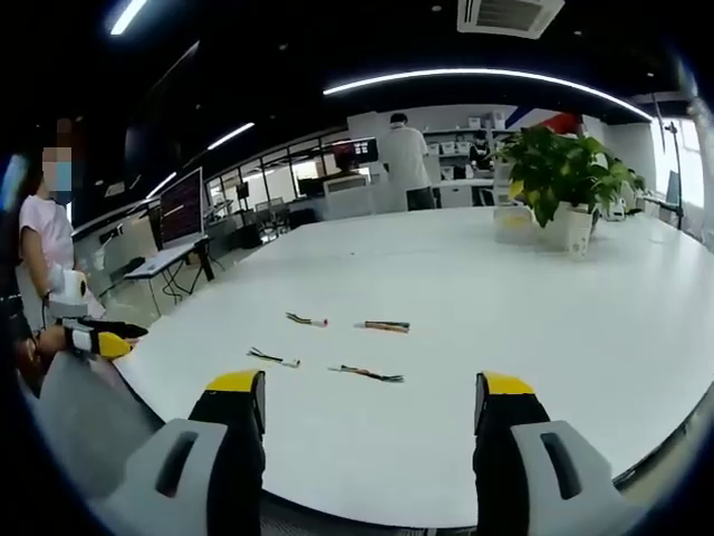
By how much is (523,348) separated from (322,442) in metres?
0.253

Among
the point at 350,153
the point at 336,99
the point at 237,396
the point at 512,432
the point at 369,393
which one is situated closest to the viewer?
the point at 512,432

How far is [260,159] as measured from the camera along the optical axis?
5078 millimetres

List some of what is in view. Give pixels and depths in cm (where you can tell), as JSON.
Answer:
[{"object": "table", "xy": [536, 335], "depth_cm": 24.7}, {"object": "potted plant", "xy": [563, 184]}]

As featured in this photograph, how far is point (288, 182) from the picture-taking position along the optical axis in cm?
529.5

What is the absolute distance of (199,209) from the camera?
0.629 m

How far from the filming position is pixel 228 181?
16.892ft

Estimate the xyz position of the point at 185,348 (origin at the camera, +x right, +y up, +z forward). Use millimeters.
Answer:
(-347, -151, 343)

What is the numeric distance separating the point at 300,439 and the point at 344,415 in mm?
52

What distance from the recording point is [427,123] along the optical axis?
15.730ft

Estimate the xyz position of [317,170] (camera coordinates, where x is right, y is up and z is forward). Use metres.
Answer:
(-1.144, 2.456, 5.286)

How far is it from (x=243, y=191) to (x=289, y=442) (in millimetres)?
5154

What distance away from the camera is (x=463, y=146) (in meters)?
4.903

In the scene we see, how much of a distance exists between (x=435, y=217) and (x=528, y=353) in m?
0.820

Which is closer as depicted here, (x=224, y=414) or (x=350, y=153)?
(x=224, y=414)

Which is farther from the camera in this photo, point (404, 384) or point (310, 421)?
point (404, 384)

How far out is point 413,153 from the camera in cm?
240.6

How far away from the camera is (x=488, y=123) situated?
451.1 cm
